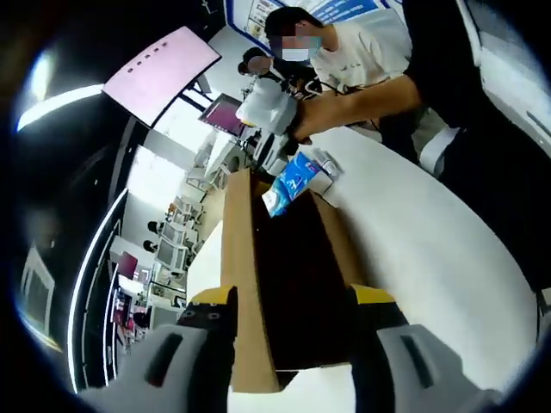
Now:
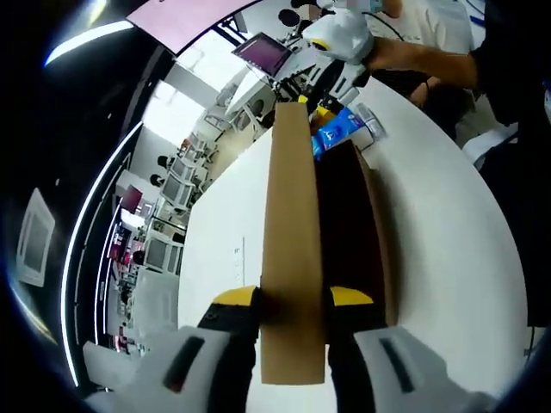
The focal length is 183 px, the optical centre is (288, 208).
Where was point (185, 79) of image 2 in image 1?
[162, 143]
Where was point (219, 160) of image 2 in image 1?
[207, 221]
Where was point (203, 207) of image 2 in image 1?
[198, 266]
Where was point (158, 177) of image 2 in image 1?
[151, 243]
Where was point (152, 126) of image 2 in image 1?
[138, 192]
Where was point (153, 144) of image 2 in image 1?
[141, 210]
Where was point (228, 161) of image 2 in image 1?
[215, 220]
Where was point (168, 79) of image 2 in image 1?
[146, 144]
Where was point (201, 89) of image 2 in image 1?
[178, 151]
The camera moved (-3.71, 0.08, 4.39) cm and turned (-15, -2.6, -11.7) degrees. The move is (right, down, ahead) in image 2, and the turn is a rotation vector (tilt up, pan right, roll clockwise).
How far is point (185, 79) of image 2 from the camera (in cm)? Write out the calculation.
Same point in image 1: (162, 143)
Lens distortion: too large to triangulate
Estimated depth ≈ 300.6 cm
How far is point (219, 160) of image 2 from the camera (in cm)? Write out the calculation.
Same point in image 1: (207, 221)
Lens distortion: too large to triangulate
Estimated depth ≈ 377.8 cm
